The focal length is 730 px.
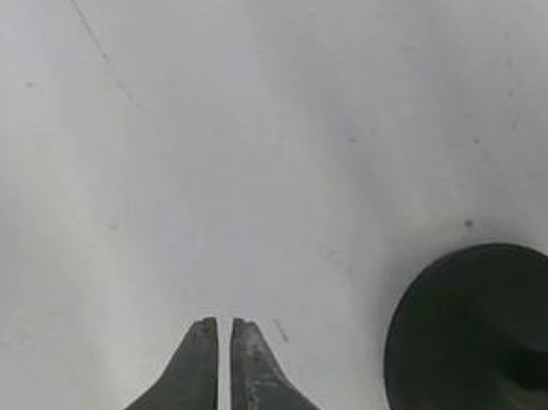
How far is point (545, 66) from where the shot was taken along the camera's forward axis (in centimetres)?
37.7

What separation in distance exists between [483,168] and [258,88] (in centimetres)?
11.6

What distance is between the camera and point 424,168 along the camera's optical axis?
0.342m

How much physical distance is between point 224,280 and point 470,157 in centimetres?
13.6

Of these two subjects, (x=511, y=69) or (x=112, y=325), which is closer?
(x=112, y=325)

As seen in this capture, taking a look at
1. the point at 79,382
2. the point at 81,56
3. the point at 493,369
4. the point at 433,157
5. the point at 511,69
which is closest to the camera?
the point at 79,382

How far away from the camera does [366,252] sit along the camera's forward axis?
324 mm

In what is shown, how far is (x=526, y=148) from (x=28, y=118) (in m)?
0.234

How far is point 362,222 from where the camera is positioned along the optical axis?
1.069 ft

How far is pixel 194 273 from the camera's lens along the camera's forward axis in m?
0.296

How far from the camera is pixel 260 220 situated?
0.310 meters

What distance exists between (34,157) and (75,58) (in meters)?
0.045

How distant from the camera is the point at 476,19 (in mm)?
367

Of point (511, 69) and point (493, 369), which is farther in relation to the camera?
point (511, 69)

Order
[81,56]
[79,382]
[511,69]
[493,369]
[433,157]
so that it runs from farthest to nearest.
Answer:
[511,69] > [433,157] > [493,369] > [81,56] > [79,382]

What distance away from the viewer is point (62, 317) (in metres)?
0.275

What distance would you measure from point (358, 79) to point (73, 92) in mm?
129

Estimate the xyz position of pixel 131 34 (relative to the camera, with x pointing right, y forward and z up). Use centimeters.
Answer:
(-6.0, 30.5, 7.1)

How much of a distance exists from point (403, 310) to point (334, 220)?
0.160ft

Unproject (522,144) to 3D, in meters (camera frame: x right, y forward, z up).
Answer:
(0.121, 0.363, 0.029)

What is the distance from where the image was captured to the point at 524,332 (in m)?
0.325

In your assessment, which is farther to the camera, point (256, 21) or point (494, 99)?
point (494, 99)

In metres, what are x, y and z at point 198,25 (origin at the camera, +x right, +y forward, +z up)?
(-0.033, 0.317, 0.077)
